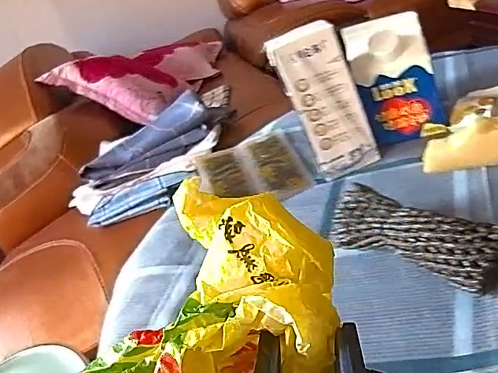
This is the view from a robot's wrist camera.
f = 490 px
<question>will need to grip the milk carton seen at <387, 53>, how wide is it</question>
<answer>6.7 cm</answer>
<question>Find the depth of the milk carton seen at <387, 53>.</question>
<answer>39.5 cm</answer>
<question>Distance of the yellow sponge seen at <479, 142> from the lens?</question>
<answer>35.4 cm</answer>
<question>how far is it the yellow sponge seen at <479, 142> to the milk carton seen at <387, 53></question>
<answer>11.2 cm</answer>
